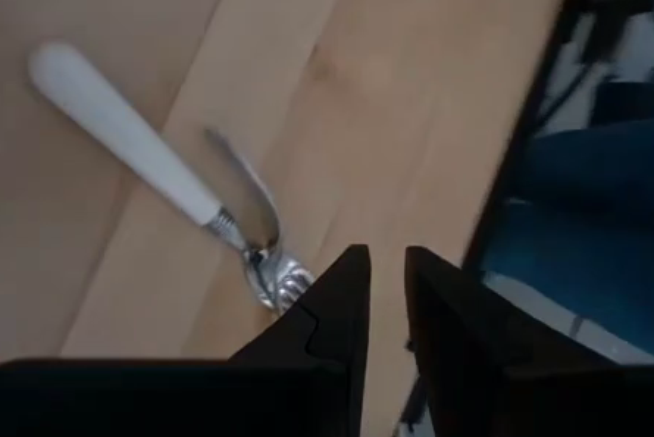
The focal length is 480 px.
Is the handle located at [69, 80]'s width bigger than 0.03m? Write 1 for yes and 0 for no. 0
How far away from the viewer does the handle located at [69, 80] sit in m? 0.165m
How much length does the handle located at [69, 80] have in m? 0.087m
